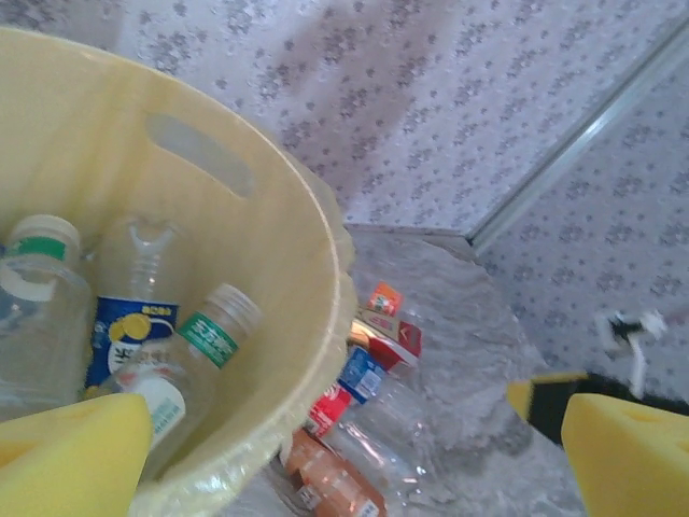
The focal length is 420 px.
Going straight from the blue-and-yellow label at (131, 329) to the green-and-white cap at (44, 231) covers 3.4 inches.
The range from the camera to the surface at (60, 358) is 9.6 inches.
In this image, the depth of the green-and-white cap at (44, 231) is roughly 11.0 inches.
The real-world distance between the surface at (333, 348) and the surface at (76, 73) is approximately 9.1 inches.
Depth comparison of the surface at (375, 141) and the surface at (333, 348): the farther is the surface at (375, 141).
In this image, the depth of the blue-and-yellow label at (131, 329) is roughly 11.5 inches.
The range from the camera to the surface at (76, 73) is 10.2 inches.
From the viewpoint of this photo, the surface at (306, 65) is 19.4 inches away.
